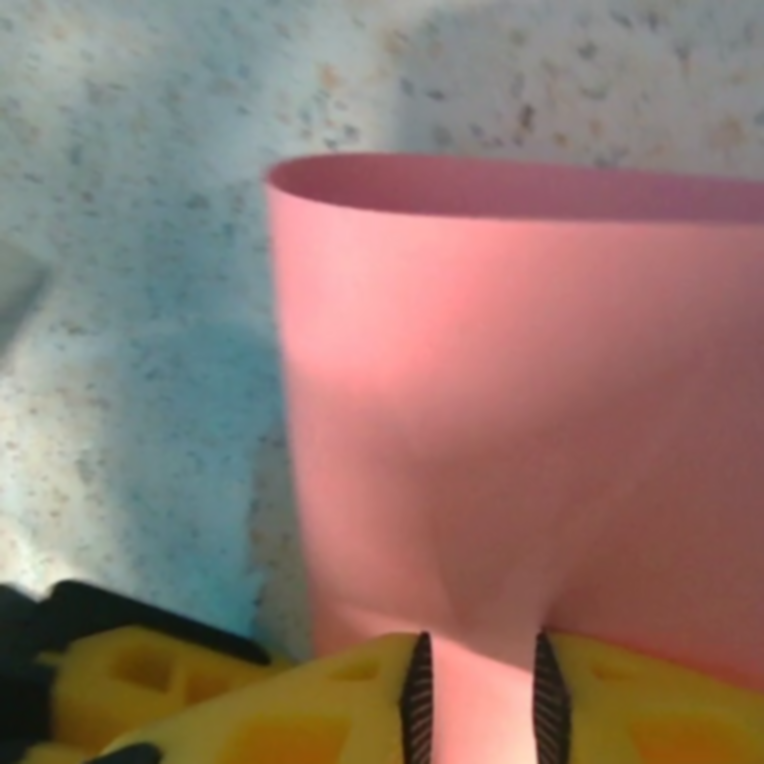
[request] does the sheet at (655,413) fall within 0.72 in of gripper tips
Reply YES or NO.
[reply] NO
